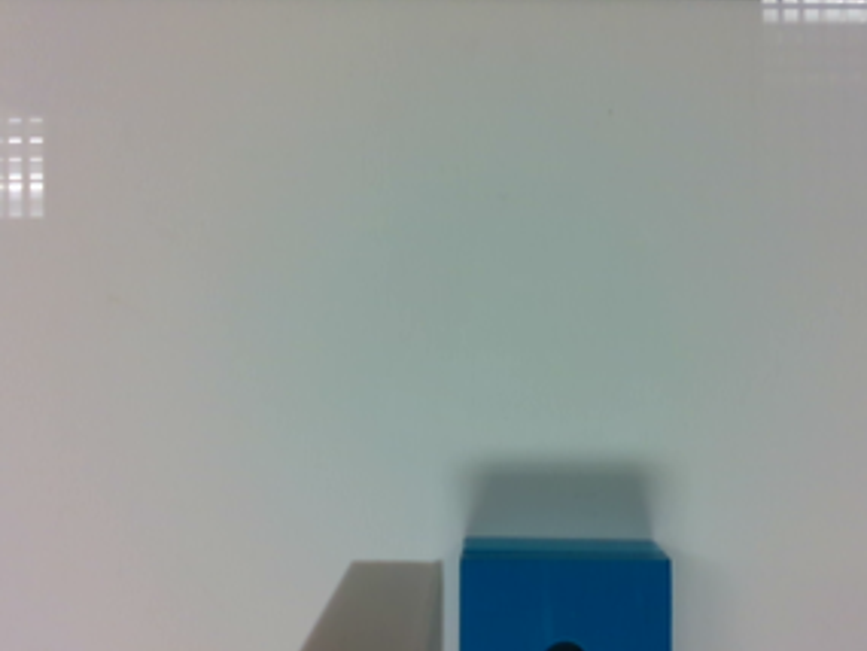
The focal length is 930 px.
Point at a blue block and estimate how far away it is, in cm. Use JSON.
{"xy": [567, 619], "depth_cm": 30.1}
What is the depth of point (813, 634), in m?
0.330
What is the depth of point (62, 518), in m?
0.329
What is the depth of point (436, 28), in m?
0.326
